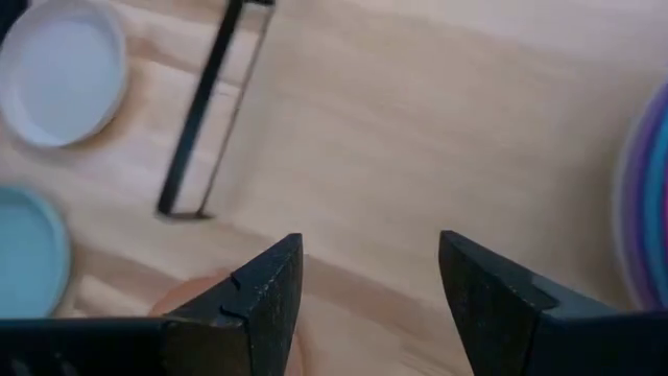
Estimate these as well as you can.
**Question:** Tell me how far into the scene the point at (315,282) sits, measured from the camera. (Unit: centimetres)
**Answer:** I'd estimate 34.5 centimetres.

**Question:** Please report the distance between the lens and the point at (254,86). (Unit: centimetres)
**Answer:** Estimated at 20.9 centimetres.

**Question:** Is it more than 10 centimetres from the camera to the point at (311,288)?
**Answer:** yes

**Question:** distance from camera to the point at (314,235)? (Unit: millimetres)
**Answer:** About 196 millimetres from the camera.

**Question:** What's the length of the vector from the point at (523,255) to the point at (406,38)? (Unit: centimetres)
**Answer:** About 13.4 centimetres apart.

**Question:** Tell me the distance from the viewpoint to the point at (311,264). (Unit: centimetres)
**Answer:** Roughly 34.6 centimetres.

